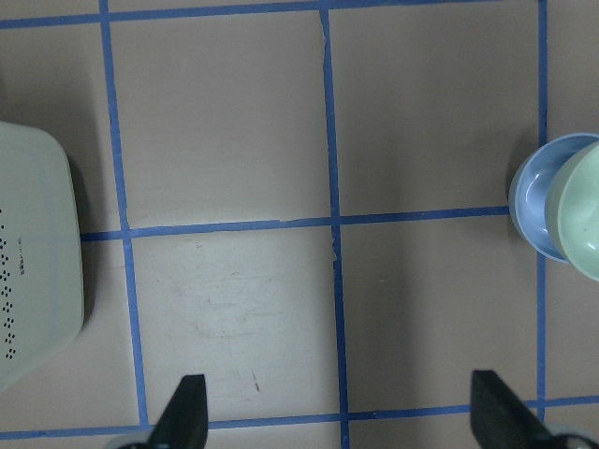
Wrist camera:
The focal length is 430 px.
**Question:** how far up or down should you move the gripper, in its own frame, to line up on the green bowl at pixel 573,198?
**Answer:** 5.3 cm up.

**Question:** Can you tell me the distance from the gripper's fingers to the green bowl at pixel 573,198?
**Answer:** Approx. 39.5 cm.

